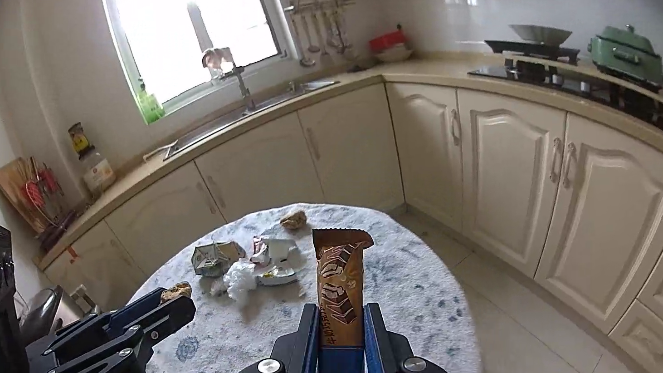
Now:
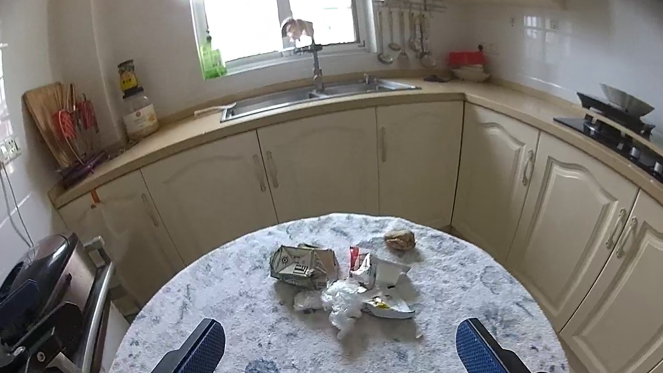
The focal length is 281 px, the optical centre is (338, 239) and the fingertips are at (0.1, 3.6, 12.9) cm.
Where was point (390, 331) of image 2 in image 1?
[279, 296]
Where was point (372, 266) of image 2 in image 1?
[268, 246]
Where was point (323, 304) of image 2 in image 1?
[225, 284]
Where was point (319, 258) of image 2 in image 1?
[221, 249]
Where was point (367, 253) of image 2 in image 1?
[266, 238]
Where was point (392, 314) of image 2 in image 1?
[276, 280]
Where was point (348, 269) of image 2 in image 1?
[251, 254]
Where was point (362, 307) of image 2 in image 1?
[256, 280]
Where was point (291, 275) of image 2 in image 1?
[204, 268]
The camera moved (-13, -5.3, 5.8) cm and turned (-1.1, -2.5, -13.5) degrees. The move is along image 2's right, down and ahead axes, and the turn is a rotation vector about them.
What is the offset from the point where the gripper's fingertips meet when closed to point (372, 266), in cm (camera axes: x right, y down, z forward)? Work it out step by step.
Match in image 1: (268, 246)
Lens distortion: small
With the camera's turn undone = (268, 246) rotated by (1.1, 2.5, 13.5) degrees = (282, 226)
Disparity in x = 282 - 372 = -90 px
Pixels from centre = 282 - 338 = -56 px
Depth = (focal length * move right - pixels from centre * move ahead) / disparity = (281 * (-13) - (-56) * 5.8) / (-90) = (-3653 - (-324.8)) / (-90) = -3328.2 / (-90) = 37.0 cm
Right of the camera = (x - centre x) * depth / focal length = (372 - 338) * 37.0 / 281 = 4.5 cm
Down from the camera = (y - centre y) * depth / focal length = (266 - 239) * 37.0 / 281 = 3.6 cm
From the fingertips = (right, down, depth) - fingertips = (4.5, 3.6, 37.0) - (0.1, 3.6, 12.9) = (4.4, 0.0, 24.1) cm
Between the fingers? no
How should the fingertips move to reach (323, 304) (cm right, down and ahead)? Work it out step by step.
Match in image 1: (225, 284)
Lens distortion: too large to triangulate
Estimated depth ≈ 30.1 cm
Right of the camera ≈ -1.6 cm
Down from the camera ≈ 7.2 cm
From the fingertips = (right, down, depth) - fingertips = (-1.6, 7.2, 30.1) - (0.1, 3.6, 12.9) = (-1.7, 3.6, 17.2) cm
Between the fingers? no
